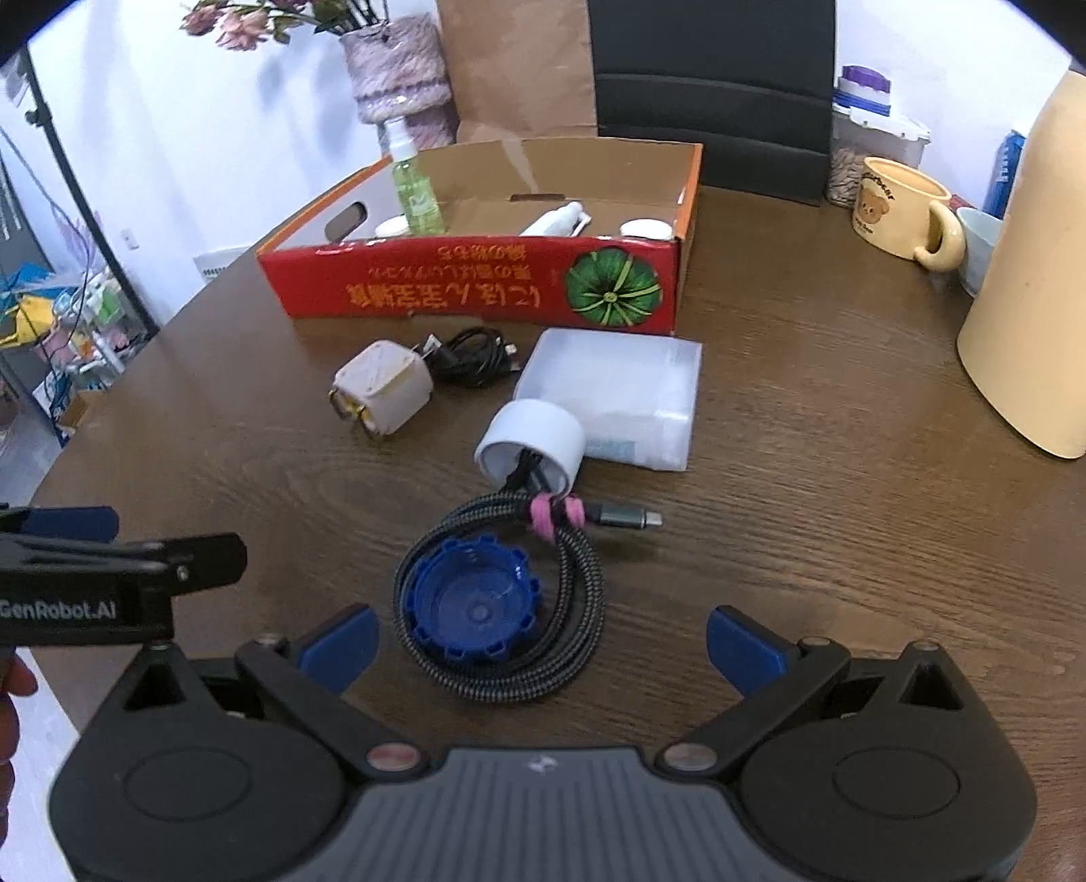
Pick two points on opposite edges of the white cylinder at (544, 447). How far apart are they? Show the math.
Real span ≈ 4.5 cm
Opposite edges: (482, 436), (584, 454)
Apparent span = √((584 − 482)² + (454 − 436)²) = 104 px
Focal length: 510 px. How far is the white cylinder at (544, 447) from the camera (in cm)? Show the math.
Distance = focal length × real span / apparent span = 510 × 4.5 / 104 = 22.1 cm
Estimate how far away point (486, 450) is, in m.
0.22
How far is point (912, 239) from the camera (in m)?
0.34
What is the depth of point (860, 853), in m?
0.03
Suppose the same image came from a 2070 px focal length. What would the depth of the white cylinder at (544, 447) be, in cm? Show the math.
Distance = focal length × real span / apparent span = 2070 × 4.5 / 104 = 89.6 cm
